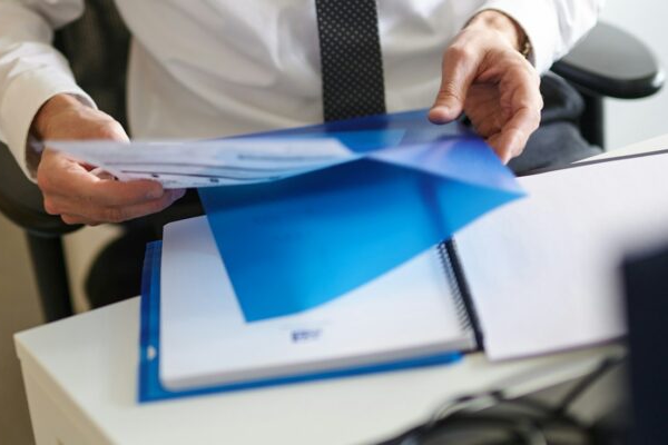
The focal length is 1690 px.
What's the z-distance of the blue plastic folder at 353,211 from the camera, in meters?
Somewhere near 1.222 m.
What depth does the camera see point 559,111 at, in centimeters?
Its depth is about 158.5 cm.
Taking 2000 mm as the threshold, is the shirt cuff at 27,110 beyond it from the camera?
No.
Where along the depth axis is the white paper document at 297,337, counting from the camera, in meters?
Approximately 1.140 m.
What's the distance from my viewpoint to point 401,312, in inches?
Approximately 45.1 in.
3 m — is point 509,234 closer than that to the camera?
Yes.
